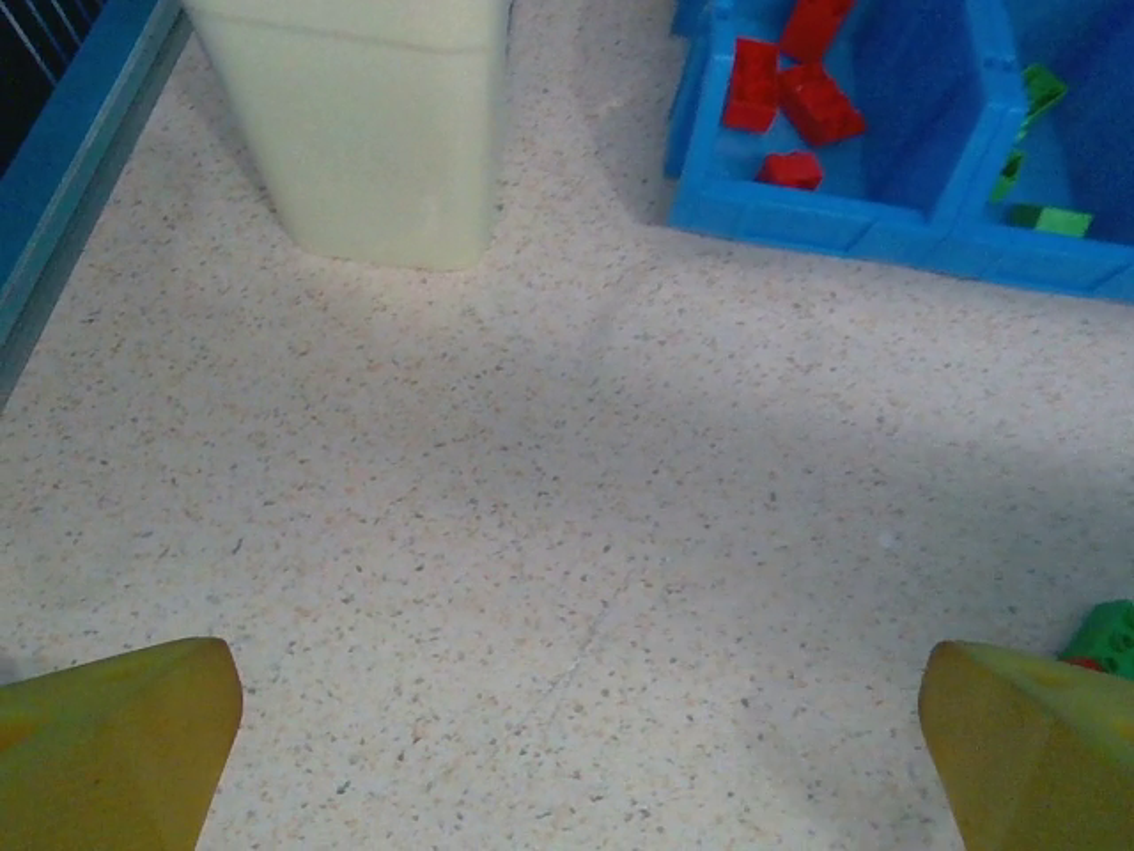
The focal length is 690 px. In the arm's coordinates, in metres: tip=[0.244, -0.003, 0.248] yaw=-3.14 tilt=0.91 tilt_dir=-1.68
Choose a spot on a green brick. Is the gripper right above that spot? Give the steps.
Green brick: pixel (1104, 639)
Spot straight below the gripper: (501, 717)
Error right in the picture ≈ 0.293 m
Error up in the picture ≈ 0.039 m
Picture right, in the arm's axes = (cos(yaw), sin(yaw)) = (cos(-3.14), sin(-3.14)) = (-1.000, -0.002)
Picture up, in the arm's axes = (-sin(yaw), cos(yaw)) = (0.002, -1.000)
Move = error right * picture right + error up * picture up = 0.293 * (-1.000, -0.002) + 0.039 * (0.002, -1.000) = (-0.293, -0.040) m
Goal = tip + move = (0.244, -0.003) + (-0.293, -0.040) = (-0.049, -0.043) m
Length of the move = sqrt((-0.293)^2 + (-0.040)^2) = 0.296 m
Lined up (within 0.02 m)? 0.296 >= 0.02, so no
